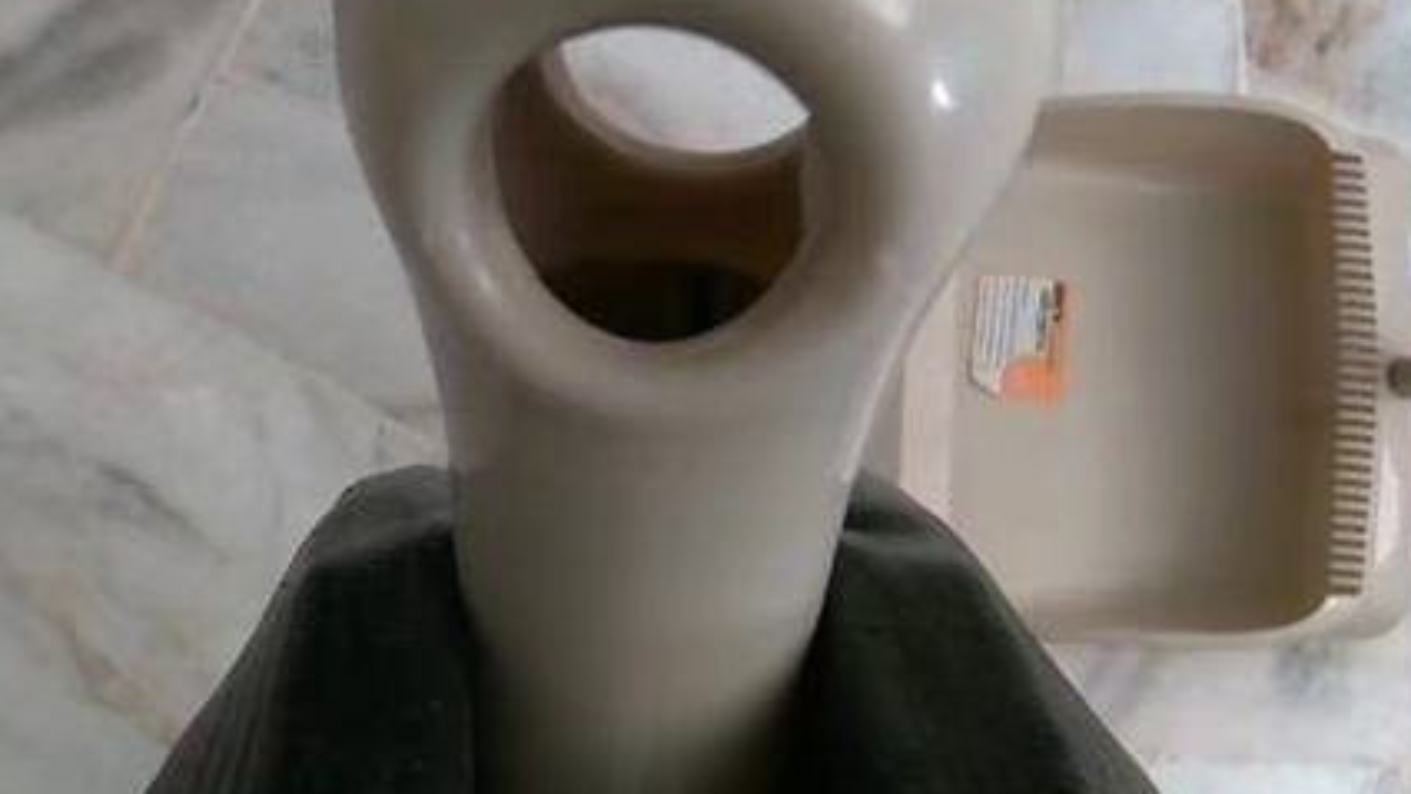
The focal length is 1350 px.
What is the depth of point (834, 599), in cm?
7.4
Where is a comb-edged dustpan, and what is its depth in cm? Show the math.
Position in the image: (1153, 420)
Edges: (1145, 638), (1159, 97)
Apparent span = √((1159 − 1145)² + (638 − 97)²) = 541 px
True span ≈ 25.9 cm
Distance = focal length × true span / apparent span = 1350 × 25.9 / 541 = 64.6 cm
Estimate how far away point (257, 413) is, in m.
0.688
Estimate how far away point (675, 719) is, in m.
0.071
